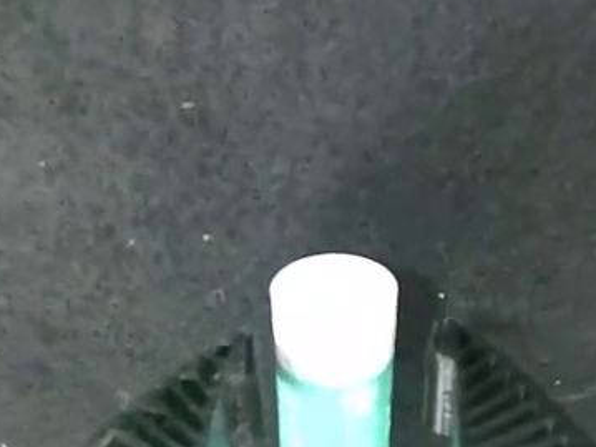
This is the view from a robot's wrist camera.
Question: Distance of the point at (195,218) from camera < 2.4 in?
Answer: No.

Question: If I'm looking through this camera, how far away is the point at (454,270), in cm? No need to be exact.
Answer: 12 cm.

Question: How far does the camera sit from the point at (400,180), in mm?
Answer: 119 mm.

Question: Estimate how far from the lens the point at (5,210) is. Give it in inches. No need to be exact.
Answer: 5 in.

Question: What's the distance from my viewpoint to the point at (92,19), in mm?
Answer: 117 mm.

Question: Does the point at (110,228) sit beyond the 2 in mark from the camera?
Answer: Yes.

